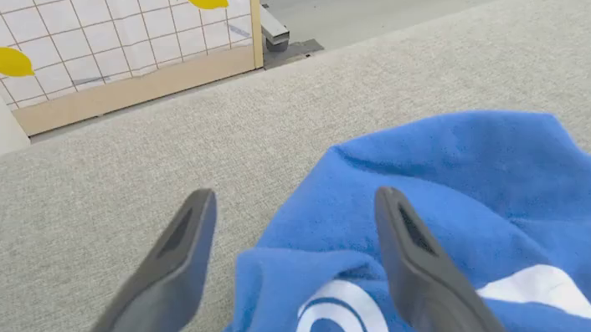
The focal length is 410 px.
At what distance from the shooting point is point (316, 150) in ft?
0.723

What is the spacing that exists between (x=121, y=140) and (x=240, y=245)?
0.102m

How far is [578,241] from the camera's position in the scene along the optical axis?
0.157 m

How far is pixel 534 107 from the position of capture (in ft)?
0.816

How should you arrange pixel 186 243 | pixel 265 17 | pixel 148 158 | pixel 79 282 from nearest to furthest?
pixel 186 243, pixel 79 282, pixel 148 158, pixel 265 17

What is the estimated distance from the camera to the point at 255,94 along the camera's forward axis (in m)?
0.259

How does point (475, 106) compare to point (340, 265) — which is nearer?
point (340, 265)

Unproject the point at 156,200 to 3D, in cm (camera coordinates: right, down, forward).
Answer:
(-6.7, 1.7, 19.9)

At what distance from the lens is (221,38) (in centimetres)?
74.8

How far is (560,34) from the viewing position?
31.0cm

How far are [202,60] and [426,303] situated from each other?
2.446 ft

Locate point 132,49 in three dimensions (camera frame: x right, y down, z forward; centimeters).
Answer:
(-27.2, -19.5, 68.3)

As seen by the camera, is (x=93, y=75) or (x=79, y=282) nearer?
(x=79, y=282)

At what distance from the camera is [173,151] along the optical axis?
0.729 feet

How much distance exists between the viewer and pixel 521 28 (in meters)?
0.314

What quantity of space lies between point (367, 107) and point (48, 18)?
0.557 m

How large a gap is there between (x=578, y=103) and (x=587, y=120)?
1.5 cm

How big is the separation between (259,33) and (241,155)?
0.611 meters

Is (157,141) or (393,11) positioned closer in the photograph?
(157,141)

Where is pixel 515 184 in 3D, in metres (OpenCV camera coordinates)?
(0.092, 0.008, 0.177)

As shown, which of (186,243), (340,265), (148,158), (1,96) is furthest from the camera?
(1,96)

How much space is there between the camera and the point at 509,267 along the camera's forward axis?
147 mm

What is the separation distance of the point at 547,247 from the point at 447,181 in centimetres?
4.4
